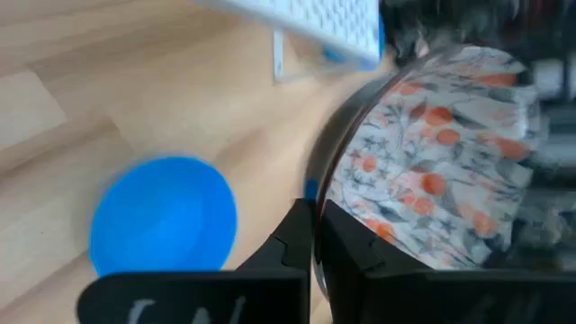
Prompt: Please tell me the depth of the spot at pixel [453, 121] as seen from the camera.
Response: around 15.5 centimetres

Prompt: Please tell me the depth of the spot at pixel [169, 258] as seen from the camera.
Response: around 27.1 centimetres

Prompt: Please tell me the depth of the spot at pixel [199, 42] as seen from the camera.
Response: around 30.0 centimetres

